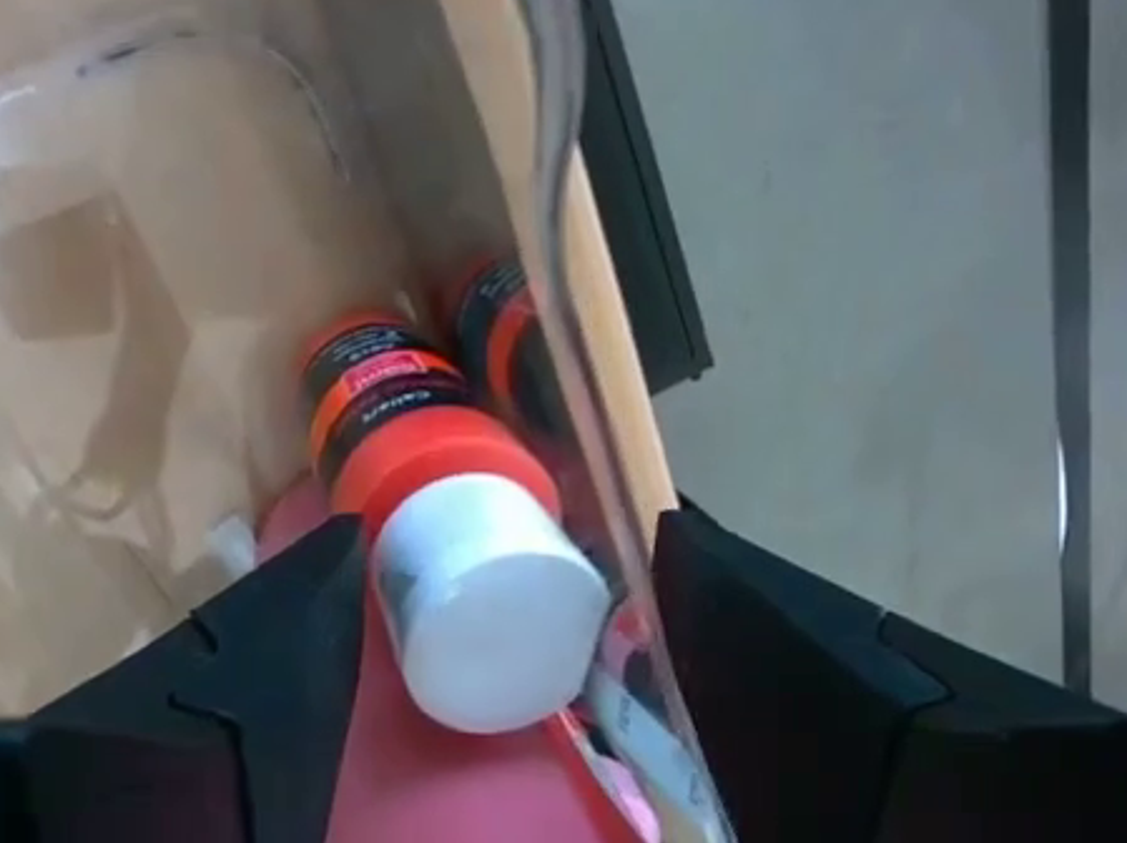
> Across, is the white cap near (x=493, y=588) bigger than 4.5 centimeters? True or false?
False
> Tell me the distance from the viewpoint to the white cap near (x=493, y=588).
It's 9.5 centimeters away.
